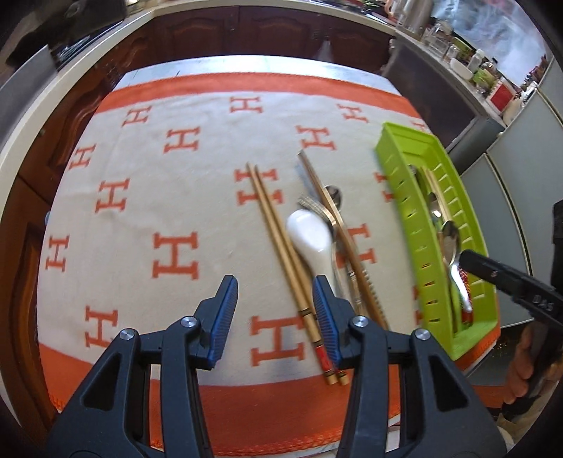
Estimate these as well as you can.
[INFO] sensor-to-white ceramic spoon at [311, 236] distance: 190 mm
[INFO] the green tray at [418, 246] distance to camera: 201 mm
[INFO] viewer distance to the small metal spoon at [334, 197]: 220 mm
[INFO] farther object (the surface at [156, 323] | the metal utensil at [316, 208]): the metal utensil at [316, 208]
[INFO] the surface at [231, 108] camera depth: 277 mm
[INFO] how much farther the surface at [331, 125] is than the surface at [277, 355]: 129 mm
